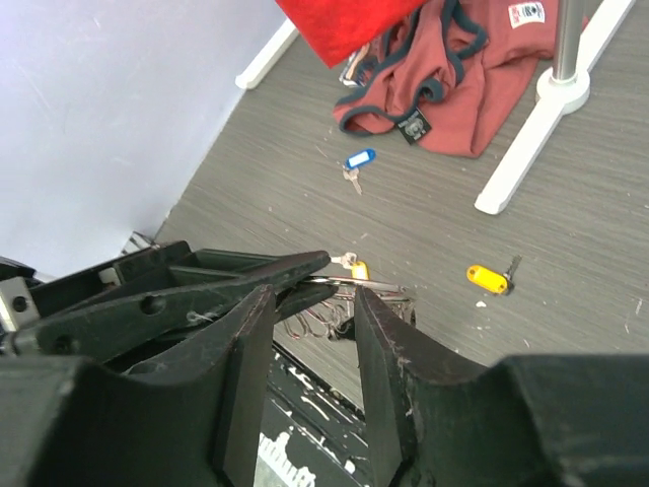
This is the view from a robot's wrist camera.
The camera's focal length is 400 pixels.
The range from the camera to the spot at pixel [253, 146] is 743 millimeters.
The camera sees the small key at [356, 268] at a depth of 563 millimeters.
For the yellow-tagged key at [488, 277] versus the blue-tagged key at [356, 160], the deeper object is the blue-tagged key.
The picture puts the spot at pixel [640, 261] at a depth of 418 millimeters.
